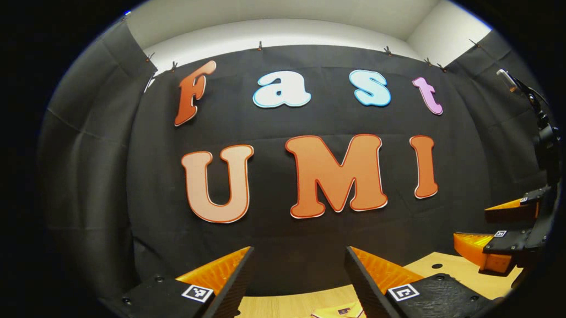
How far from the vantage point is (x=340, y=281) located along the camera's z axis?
50.9cm

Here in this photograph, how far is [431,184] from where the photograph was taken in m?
0.552

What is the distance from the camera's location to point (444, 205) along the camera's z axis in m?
0.534

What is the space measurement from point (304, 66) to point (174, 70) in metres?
0.687

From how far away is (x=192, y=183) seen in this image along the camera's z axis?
21.26 inches

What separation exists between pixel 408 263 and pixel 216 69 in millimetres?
1296

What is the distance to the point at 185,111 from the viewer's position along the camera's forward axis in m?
0.624

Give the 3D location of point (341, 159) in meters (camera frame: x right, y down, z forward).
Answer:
(0.196, 0.001, 0.569)

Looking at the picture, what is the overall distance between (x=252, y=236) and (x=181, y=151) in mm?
426

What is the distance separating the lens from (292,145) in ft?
1.857

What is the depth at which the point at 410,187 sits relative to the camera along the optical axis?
1.805 feet

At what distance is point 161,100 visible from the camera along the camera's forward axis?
0.643 meters

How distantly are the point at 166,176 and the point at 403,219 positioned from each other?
0.908 meters

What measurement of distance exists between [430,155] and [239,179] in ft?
2.583

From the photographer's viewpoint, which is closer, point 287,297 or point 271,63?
point 287,297

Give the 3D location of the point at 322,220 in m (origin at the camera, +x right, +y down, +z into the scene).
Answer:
(0.126, 0.229, 0.532)

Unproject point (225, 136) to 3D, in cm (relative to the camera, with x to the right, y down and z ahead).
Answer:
(-19.8, -8.9, 58.2)

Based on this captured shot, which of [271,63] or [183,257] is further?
[271,63]

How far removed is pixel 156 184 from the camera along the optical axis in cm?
53.6

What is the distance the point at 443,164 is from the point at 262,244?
35.09 inches
